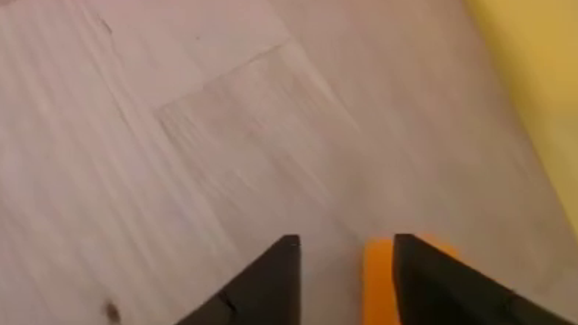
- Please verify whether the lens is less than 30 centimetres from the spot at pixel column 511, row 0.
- Yes.
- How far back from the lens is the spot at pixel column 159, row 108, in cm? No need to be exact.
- 13 centimetres from the camera.
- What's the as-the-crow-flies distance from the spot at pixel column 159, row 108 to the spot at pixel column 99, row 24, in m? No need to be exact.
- It comes to 0.03 metres.
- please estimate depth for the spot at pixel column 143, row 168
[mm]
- Looks like 129 millimetres.
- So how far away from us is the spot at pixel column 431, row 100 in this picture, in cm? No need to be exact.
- Its depth is about 14 centimetres.
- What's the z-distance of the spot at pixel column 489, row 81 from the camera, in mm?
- It's about 146 millimetres away.
